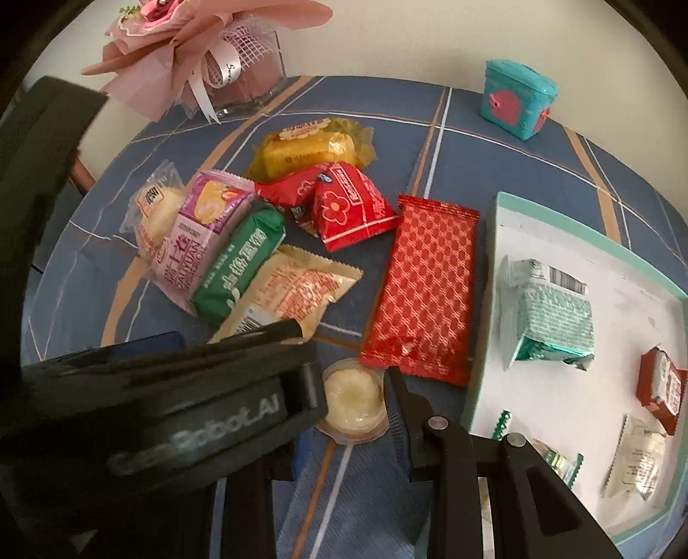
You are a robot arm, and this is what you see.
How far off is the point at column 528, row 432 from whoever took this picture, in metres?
Estimated at 0.115 metres.

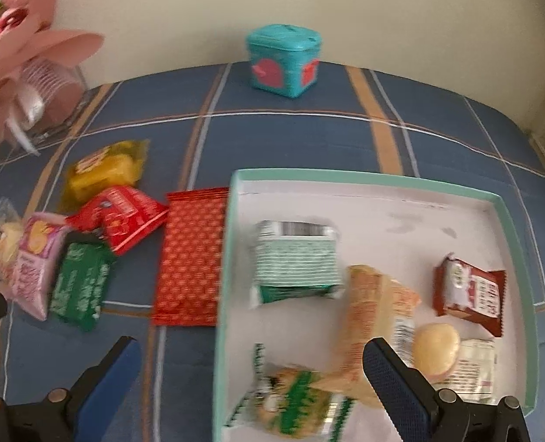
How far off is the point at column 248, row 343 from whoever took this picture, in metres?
Estimated at 0.176 metres.

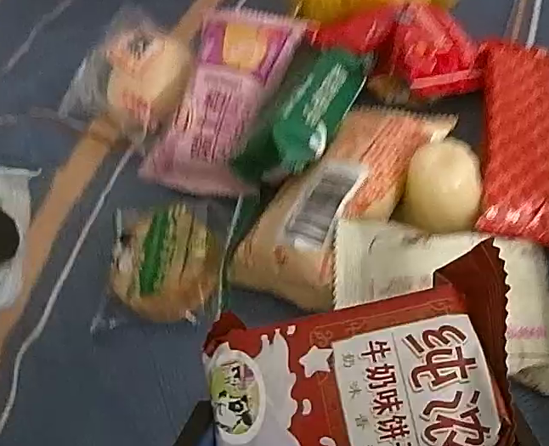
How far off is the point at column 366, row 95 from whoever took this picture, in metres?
Estimated at 0.271 metres.

